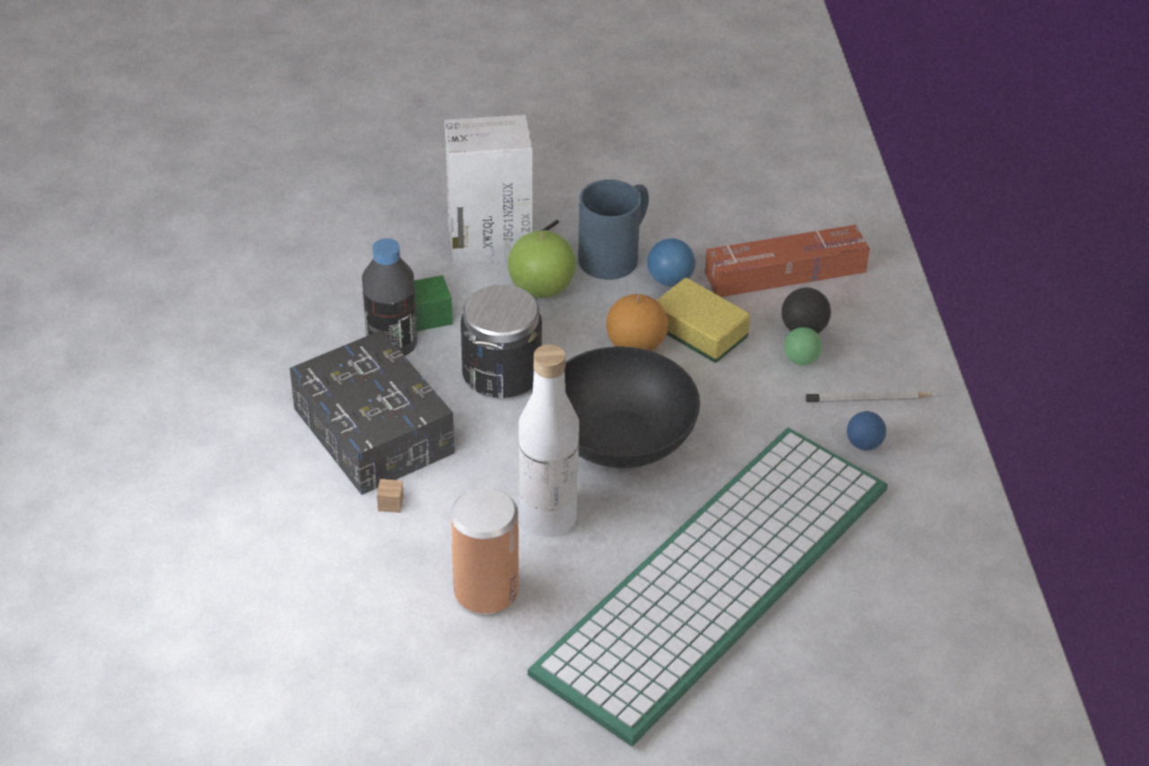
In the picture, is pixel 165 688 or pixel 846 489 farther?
pixel 846 489

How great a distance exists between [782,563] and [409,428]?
0.412m

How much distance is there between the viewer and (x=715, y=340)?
2261mm

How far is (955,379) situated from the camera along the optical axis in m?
2.271

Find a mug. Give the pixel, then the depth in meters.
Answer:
(610, 228), 2.329 meters

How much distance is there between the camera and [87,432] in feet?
7.186

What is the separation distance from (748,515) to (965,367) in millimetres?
1272

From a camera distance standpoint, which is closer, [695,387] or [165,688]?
[165,688]

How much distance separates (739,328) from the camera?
7.500 ft

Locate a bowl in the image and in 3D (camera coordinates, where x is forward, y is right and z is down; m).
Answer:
(630, 405), at (2.225, 0.062, 0.025)

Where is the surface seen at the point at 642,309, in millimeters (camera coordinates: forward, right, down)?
(2252, 76, -82)

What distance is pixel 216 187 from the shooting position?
2497 millimetres

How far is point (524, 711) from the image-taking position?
1.932m

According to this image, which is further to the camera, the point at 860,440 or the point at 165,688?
the point at 860,440

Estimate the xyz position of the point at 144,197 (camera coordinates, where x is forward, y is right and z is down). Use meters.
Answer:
(2.481, -0.528, -0.228)

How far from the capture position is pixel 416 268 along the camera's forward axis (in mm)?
2393

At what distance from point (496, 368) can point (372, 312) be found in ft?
0.521

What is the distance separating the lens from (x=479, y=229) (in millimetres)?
2364

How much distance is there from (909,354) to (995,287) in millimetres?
1176
